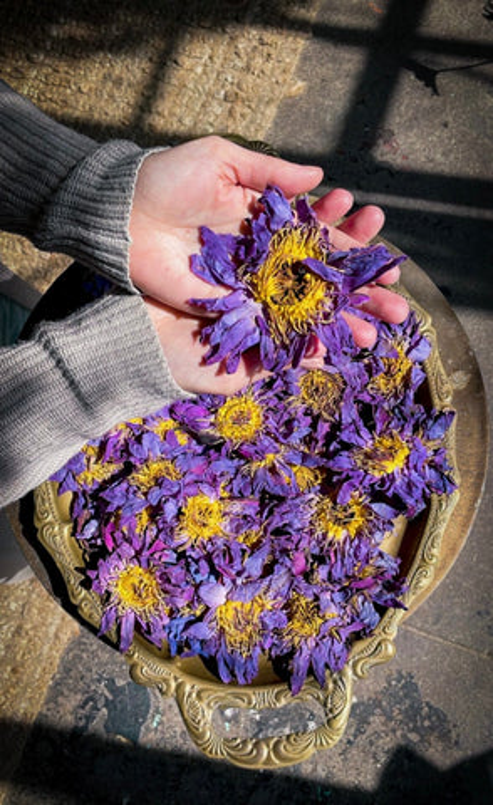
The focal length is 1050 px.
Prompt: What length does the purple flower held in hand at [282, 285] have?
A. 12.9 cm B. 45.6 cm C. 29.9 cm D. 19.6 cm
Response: A

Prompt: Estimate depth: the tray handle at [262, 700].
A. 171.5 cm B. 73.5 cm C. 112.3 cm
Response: B

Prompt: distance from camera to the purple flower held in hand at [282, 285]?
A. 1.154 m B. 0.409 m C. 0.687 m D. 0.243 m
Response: C

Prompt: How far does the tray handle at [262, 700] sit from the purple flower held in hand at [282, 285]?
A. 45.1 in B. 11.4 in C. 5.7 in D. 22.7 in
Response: B

